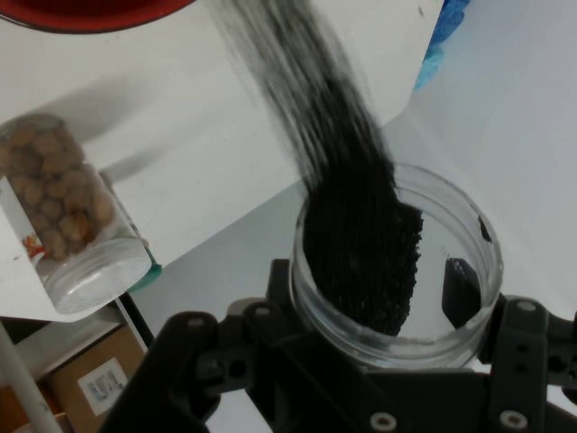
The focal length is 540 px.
Determine whether the white-lidded jar at pixel column 68, row 221 is positioned at a distance of less than 20 inches from the camera.
A) Yes
B) No
A
what is distance between point column 117, row 271 and the white-lidded jar at pixel column 68, row 221
A) 0.7 inches
B) 1.7 inches
C) 1.1 inches
B
Which sits further from the lens, point column 117, row 271 or point column 126, row 350?
A) point column 126, row 350
B) point column 117, row 271
A
quick q: point column 90, row 209 farther from cam than point column 206, row 205?
A) Yes
B) No
B
What is the depth value of point column 87, row 199?
A) 9.5 inches
B) 6.4 inches
C) 14.0 inches
D) 4.4 inches
C
